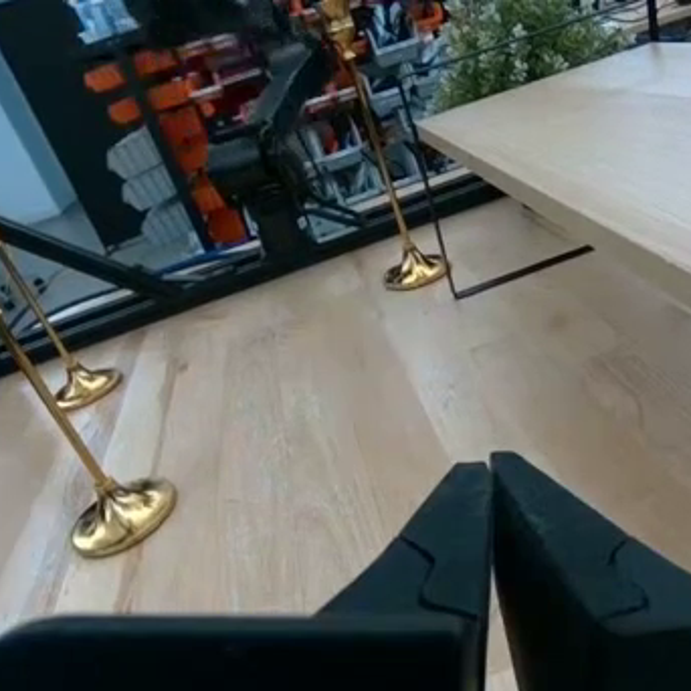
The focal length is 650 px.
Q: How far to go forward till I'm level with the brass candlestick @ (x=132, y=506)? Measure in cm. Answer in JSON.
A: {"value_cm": 24.9}
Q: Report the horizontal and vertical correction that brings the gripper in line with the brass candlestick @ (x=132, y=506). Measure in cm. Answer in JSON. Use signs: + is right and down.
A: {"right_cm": -18.9, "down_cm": 16.5}
